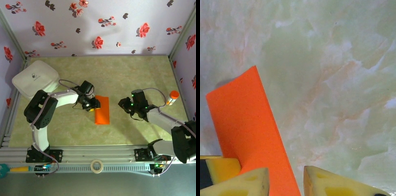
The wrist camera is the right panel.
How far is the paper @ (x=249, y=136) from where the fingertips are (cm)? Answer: 12.4 centimetres
